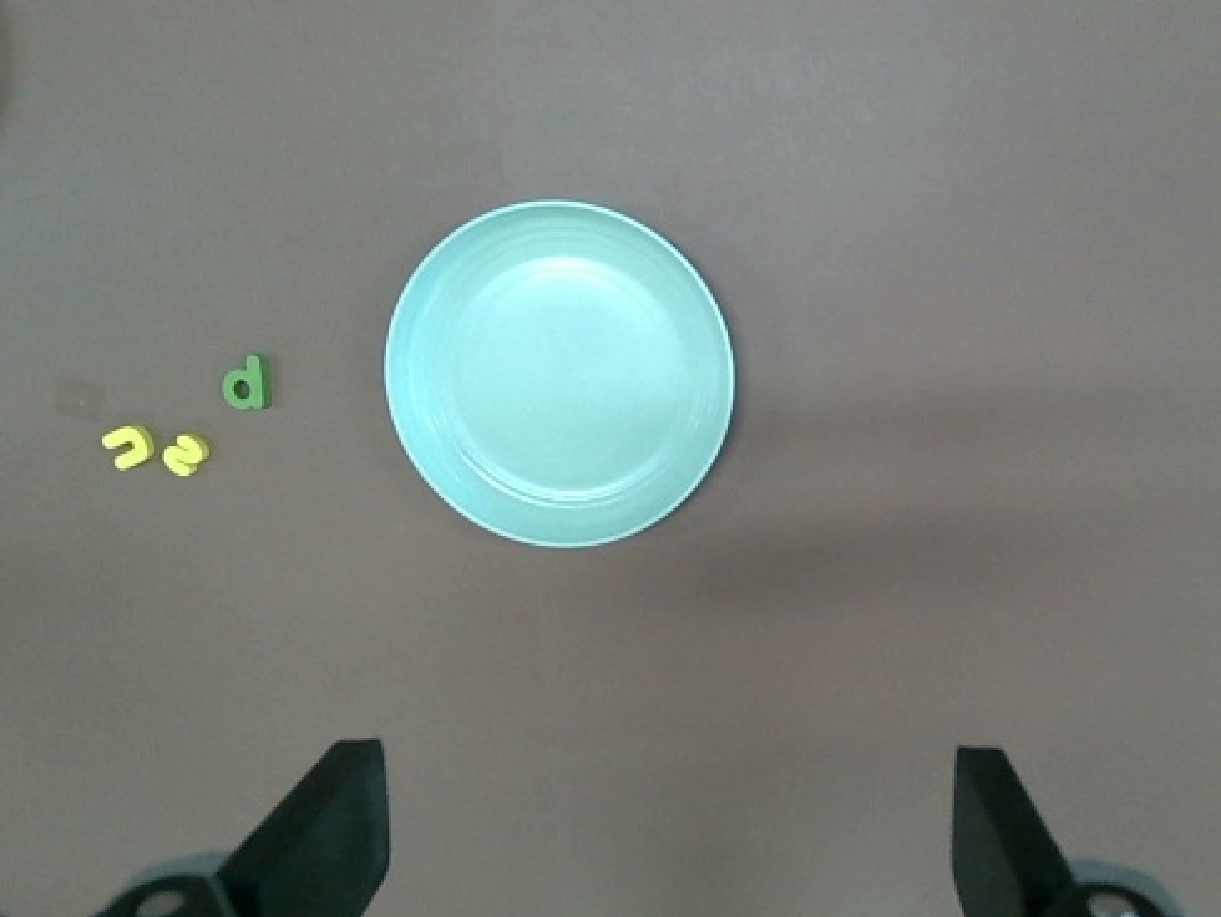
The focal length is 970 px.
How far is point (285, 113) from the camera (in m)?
0.549
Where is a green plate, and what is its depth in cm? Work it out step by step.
Location: (556, 372)
Edge pixels: (384, 375), (733, 375)
Span in pixels = 733 − 384 = 349 px
Physical span ≈ 19.9 cm
Depth = focal length × physical span / span in pixels = 970 × 19.9 / 349 = 55.3 cm
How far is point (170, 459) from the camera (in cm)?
58.3
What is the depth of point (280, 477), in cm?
58.9
